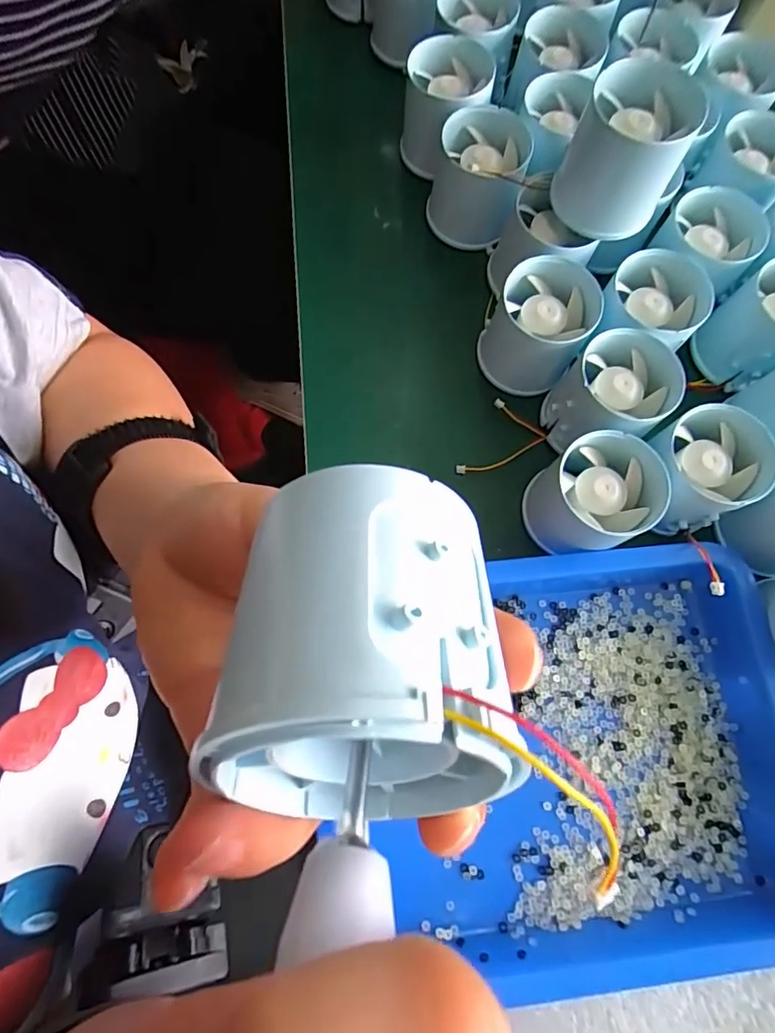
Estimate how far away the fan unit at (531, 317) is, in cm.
28.5
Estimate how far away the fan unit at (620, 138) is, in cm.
26.0
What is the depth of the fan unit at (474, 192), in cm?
31.2
